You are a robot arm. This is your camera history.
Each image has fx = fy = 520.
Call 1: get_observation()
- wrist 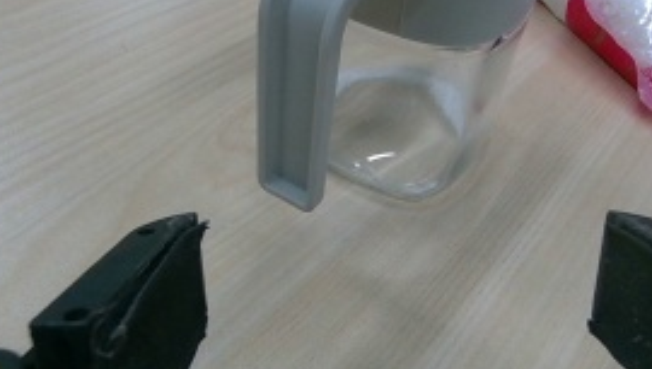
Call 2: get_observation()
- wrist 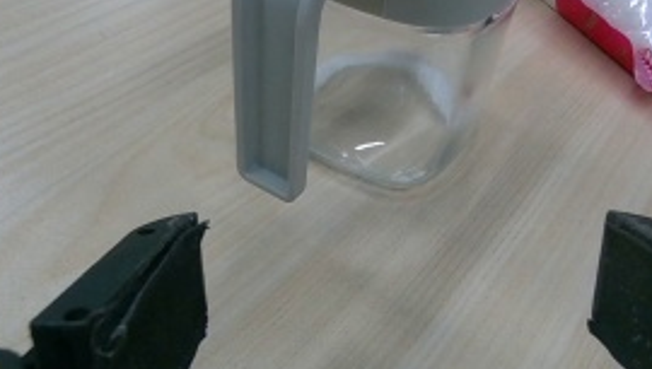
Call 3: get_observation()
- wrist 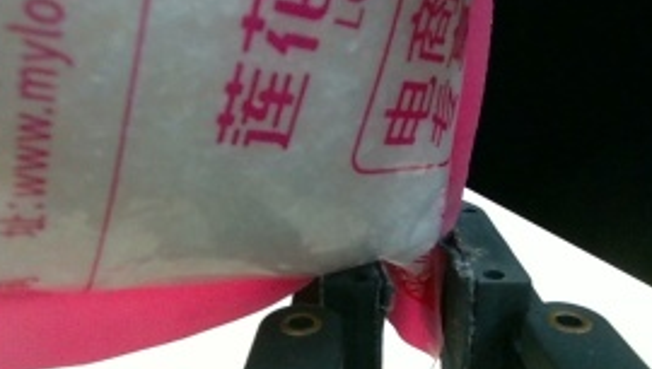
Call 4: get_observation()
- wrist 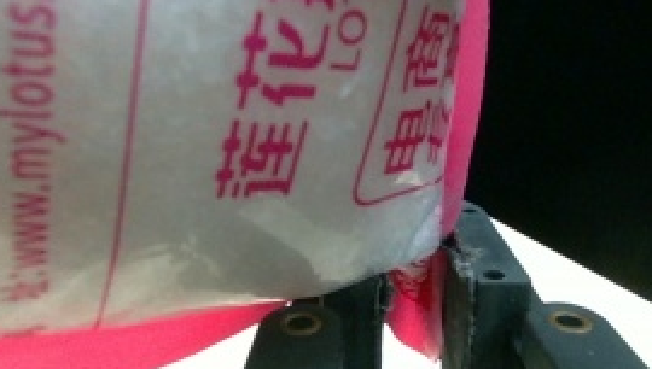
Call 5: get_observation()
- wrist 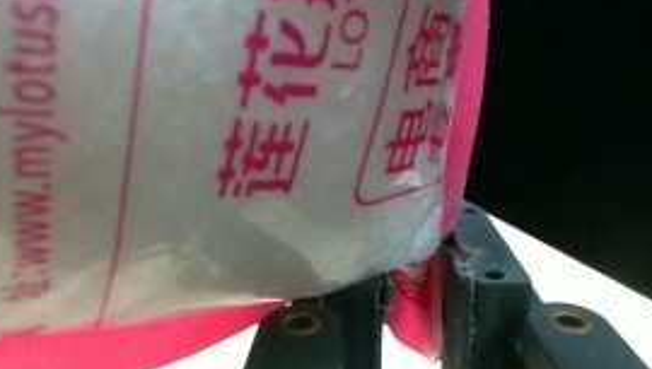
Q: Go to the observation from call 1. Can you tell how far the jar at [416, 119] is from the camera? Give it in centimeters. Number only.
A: 22.8
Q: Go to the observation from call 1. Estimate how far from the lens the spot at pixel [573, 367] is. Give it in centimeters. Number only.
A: 14.8
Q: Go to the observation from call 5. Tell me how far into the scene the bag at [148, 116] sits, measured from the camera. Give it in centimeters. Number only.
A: 5.7
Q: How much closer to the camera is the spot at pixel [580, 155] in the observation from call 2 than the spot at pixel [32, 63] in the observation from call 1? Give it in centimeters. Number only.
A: 3.9
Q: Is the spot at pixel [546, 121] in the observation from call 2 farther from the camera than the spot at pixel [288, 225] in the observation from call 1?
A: Yep
